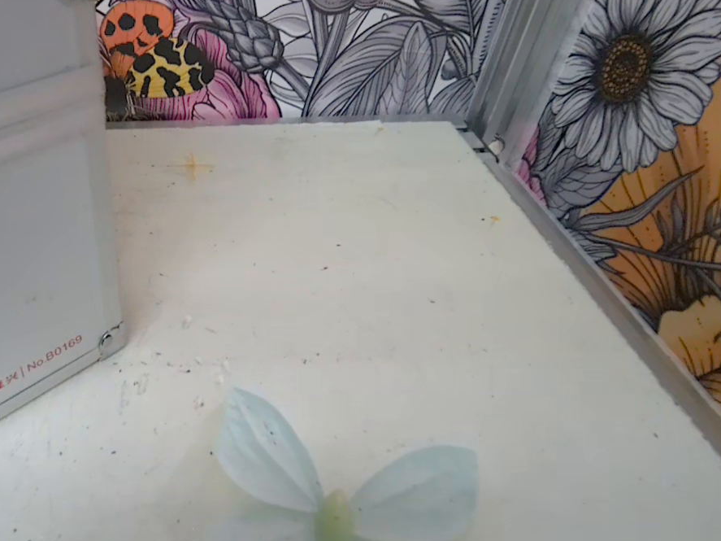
range the surface at (319, 374) to the surface at (622, 281) (millimetres): 267
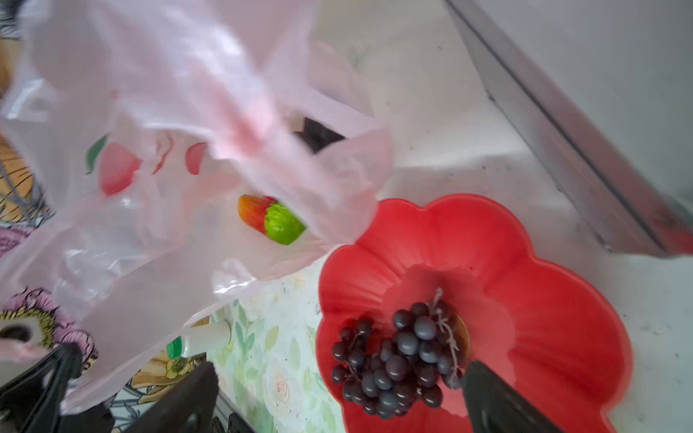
range the surface at (513, 14) to the surface at (590, 115) (millimetres): 45
